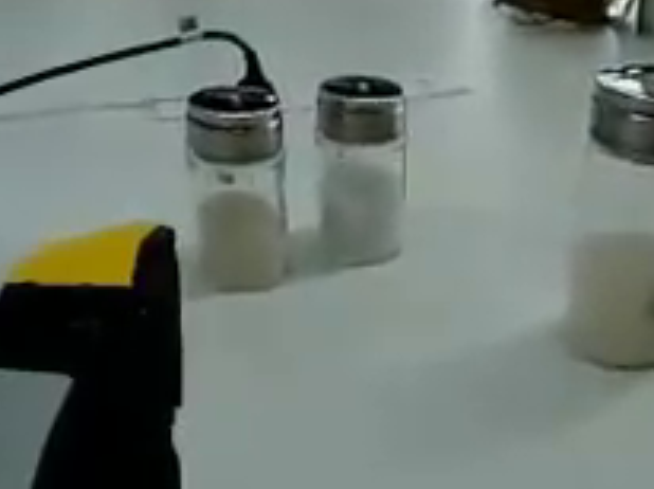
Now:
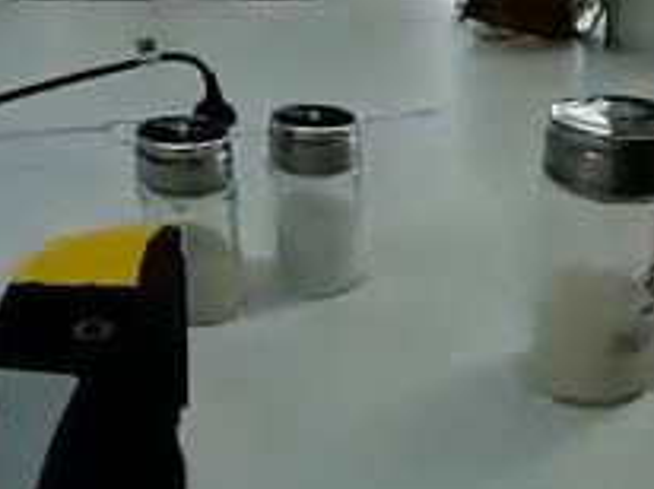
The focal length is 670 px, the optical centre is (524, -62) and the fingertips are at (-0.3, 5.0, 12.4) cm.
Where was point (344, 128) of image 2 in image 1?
[392, 99]
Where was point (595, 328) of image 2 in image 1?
[634, 292]
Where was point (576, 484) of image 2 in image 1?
[609, 447]
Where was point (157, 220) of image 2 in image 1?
[206, 186]
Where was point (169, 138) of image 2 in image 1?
[222, 106]
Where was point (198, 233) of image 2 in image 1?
[244, 202]
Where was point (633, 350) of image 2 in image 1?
out of view
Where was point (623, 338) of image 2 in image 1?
out of view
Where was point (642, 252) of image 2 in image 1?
out of view
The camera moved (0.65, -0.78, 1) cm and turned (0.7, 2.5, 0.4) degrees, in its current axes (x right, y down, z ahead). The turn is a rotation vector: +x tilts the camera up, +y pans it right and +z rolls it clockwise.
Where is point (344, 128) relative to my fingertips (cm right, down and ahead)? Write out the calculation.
Same point in image 1: (392, 99)
Lens distortion: too large to triangulate
Depth ≈ 28.9 cm
Right of the camera ≈ -8.2 cm
Down from the camera ≈ 8.7 cm
Offset = (right, down, depth) - fingertips = (-8.2, 8.7, 28.9) - (-0.3, 5.0, 12.4) = (-7.9, 3.7, 16.5) cm
Between the fingers? no
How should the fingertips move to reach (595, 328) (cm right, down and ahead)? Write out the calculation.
Same point in image 1: (634, 292)
Lens distortion: too large to triangulate
Depth ≈ 21.6 cm
Right of the camera ≈ 2.6 cm
Down from the camera ≈ 14.4 cm
Offset = (right, down, depth) - fingertips = (2.6, 14.4, 21.6) - (-0.3, 5.0, 12.4) = (2.9, 9.4, 9.2) cm
Between the fingers? no
